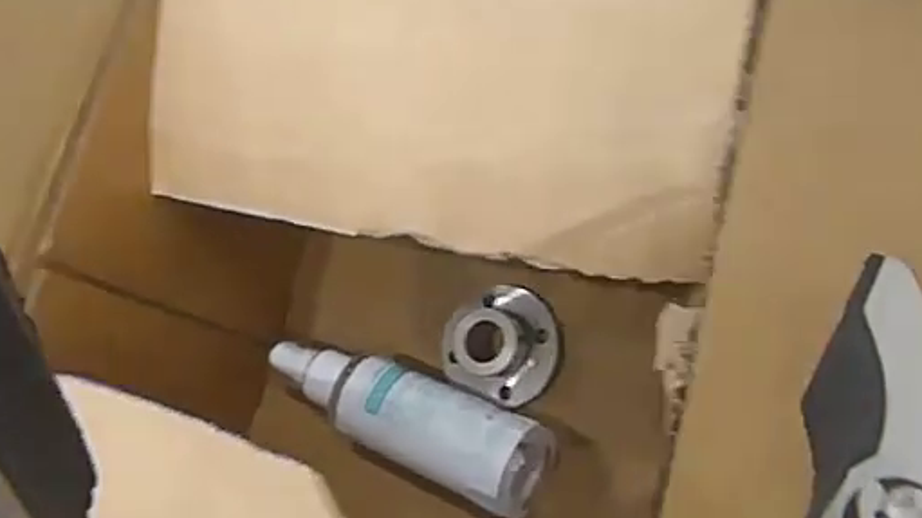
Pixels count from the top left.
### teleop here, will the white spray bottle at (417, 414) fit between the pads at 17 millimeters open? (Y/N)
N

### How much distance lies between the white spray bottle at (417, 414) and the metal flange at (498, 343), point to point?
4.9 centimeters or so.

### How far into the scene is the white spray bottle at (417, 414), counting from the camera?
The white spray bottle at (417, 414) sits about 36.3 centimeters away.

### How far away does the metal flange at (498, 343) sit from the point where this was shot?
Its depth is about 38.3 centimeters.

